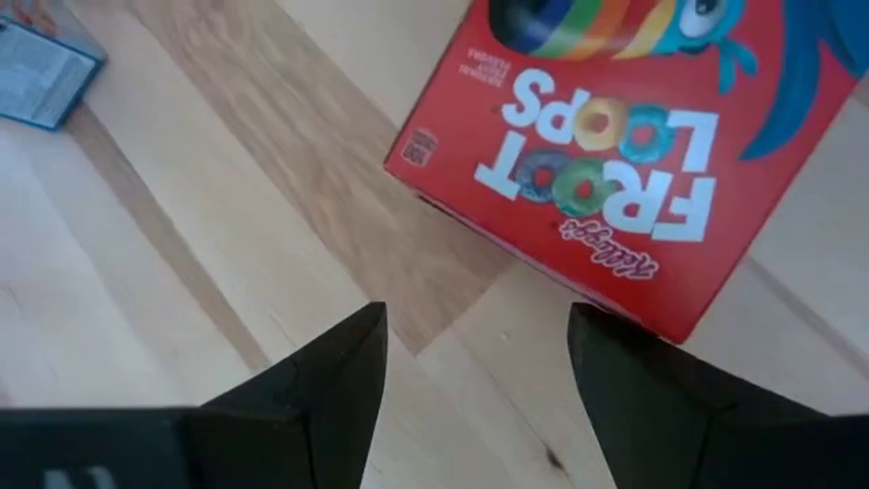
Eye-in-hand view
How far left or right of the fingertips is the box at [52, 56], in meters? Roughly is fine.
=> Something like 0.17 meters left.
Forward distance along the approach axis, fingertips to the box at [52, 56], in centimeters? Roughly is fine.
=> Roughly 9 centimeters ahead of the tips.
